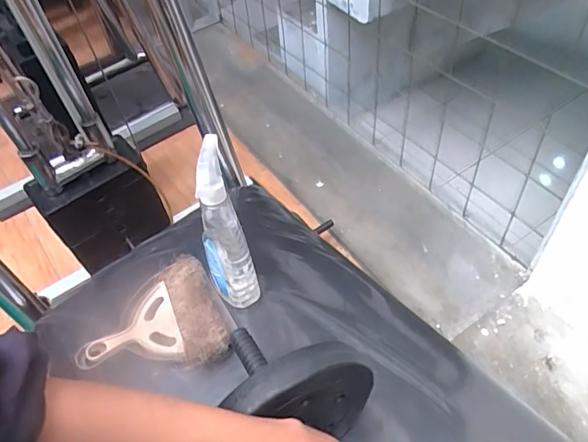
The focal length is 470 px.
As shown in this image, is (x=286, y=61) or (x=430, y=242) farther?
(x=286, y=61)

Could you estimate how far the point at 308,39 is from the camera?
1.919 meters

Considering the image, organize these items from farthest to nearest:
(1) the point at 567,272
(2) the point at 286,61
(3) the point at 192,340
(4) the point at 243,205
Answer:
(2) the point at 286,61, (1) the point at 567,272, (4) the point at 243,205, (3) the point at 192,340

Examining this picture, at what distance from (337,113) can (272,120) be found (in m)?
0.259

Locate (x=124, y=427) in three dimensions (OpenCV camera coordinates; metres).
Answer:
(-0.111, 0.135, 0.305)

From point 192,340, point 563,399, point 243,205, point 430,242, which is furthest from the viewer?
point 430,242

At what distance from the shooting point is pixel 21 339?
29.4 cm

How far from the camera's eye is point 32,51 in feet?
3.655

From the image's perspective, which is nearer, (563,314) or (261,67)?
(563,314)

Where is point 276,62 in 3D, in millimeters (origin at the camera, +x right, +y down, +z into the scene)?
(-78, -717, 2110)

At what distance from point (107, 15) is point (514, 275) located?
85.49 inches

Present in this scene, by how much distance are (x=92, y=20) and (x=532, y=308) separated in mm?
2555

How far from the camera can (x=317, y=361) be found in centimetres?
40.7

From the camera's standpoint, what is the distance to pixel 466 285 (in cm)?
130.5

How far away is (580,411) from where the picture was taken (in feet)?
3.388

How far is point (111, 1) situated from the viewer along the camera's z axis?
7.457ft

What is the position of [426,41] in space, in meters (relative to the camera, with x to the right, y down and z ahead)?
(0.537, -0.727, 1.883)

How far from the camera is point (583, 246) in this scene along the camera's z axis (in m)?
1.128

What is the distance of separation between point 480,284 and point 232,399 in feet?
3.551

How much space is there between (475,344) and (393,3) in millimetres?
1119

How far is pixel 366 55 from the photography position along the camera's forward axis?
6.192 ft

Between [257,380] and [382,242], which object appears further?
[382,242]

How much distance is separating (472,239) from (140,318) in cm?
106.3
